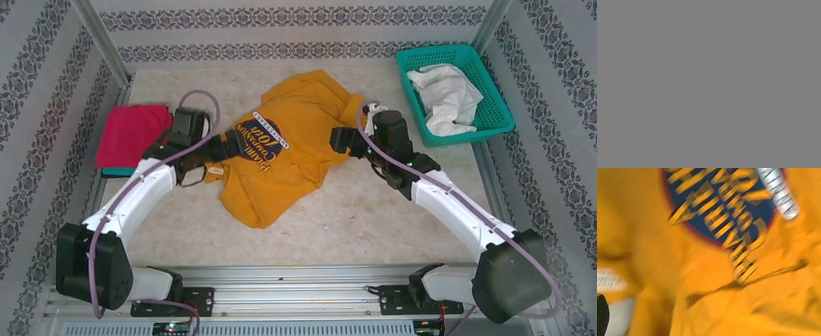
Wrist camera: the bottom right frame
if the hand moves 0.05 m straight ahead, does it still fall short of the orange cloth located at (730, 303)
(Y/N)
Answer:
Y
